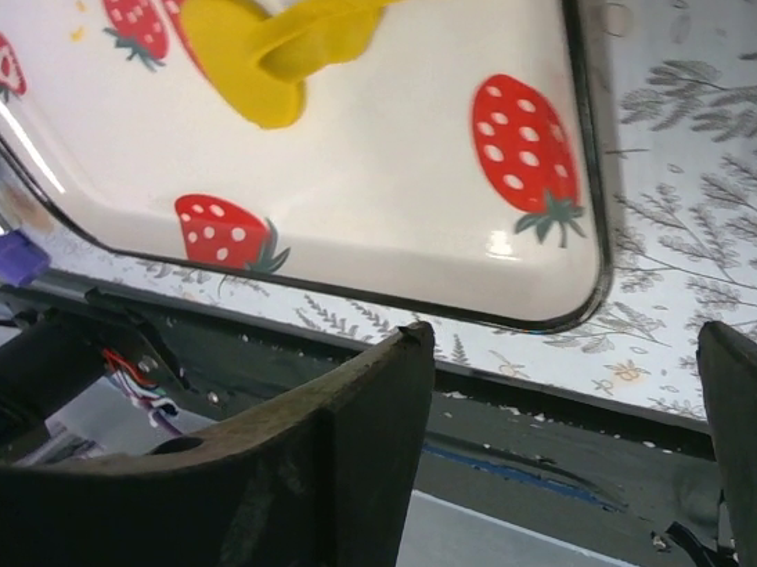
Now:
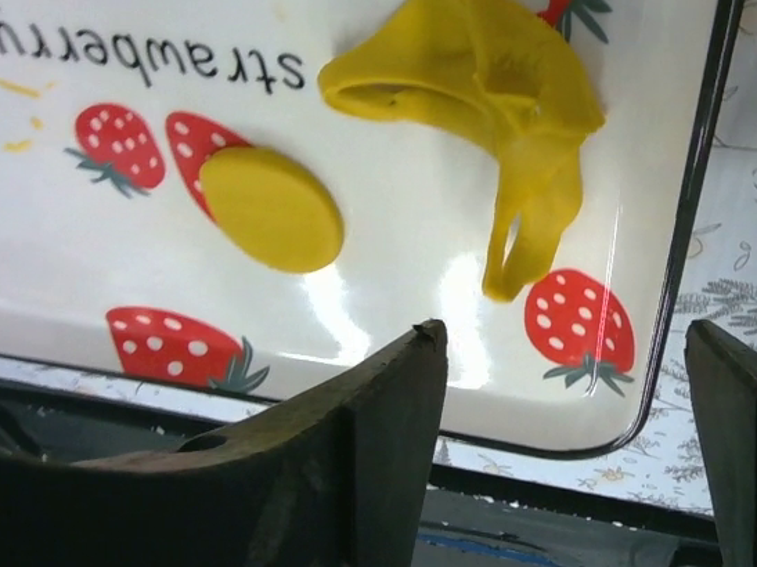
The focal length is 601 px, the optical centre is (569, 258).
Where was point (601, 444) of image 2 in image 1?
[575, 309]
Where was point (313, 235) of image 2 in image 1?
[279, 82]
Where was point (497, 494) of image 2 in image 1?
[522, 405]
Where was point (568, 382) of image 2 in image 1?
[539, 235]
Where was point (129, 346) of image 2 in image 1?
[192, 237]
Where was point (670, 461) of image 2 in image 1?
[682, 349]
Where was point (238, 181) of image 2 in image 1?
[213, 31]
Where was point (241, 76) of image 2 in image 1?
out of view
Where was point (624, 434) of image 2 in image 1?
[595, 294]
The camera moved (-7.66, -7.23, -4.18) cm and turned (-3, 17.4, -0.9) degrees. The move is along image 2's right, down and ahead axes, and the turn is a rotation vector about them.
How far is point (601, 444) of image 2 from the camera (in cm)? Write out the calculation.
In image 1: (575, 309)
Lens distortion: small
Without the rotation = (575, 309) rotated by (3, -17.4, 0.9) degrees = (387, 277)
Parallax in x = 387 - 601 = -214 px
Pixels from centre = 387 - 569 = -182 px
Depth = (focal length · move right - pixels from centre · move ahead) / parallax = (601 · (-7.66) - (-182) · (-4.18)) / (-214) = (-4603.66 - 760.76) / (-214) = -5364.42 / (-214) = 25.1 cm
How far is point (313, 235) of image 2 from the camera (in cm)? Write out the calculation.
In image 1: (279, 82)
Lens distortion: small
Without the rotation = (279, 82) rotated by (3, -17.4, 0.9) degrees = (0, -7)
Parallax in x = 0 - 313 = -313 px
Pixels from centre = 0 - 569 = -569 px
Depth = (focal length · move right - pixels from centre · move ahead) / parallax = (601 · (-7.66) - (-569) · (-4.18)) / (-313) = (-4603.66 - 2378.42) / (-313) = -6982.08 / (-313) = 22.3 cm
